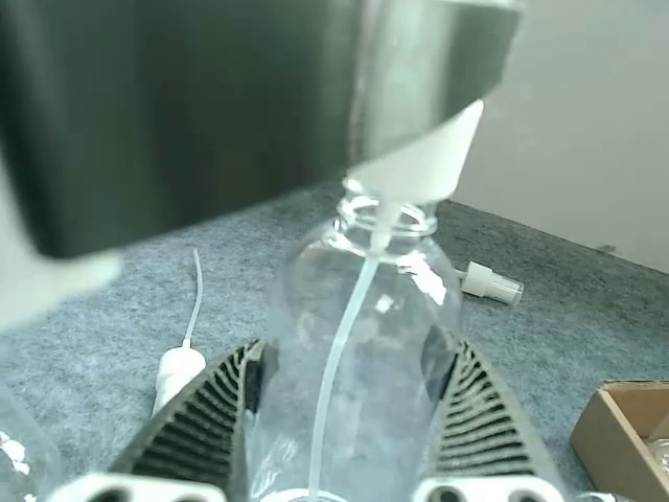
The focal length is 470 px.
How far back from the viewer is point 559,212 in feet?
1.422

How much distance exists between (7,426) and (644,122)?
45.8cm

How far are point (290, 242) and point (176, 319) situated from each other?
4.56 inches

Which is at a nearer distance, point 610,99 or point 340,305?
point 340,305

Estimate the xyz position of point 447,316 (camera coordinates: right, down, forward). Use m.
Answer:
(0.022, 0.014, 0.104)

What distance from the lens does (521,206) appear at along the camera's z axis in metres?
0.447

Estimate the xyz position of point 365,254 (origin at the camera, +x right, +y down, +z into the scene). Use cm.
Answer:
(0.4, 0.1, 9.7)

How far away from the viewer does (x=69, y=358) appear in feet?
0.833

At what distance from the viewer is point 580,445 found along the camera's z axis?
242mm

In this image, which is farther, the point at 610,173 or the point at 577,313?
the point at 610,173

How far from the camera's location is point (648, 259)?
0.414 metres

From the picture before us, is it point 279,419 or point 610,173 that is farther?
point 610,173

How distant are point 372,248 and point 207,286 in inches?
9.64

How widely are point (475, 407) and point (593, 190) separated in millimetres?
378

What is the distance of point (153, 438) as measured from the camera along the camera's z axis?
0.272 ft

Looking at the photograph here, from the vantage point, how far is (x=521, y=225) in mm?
450

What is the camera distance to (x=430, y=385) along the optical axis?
10.6 cm

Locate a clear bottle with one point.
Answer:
(361, 303)
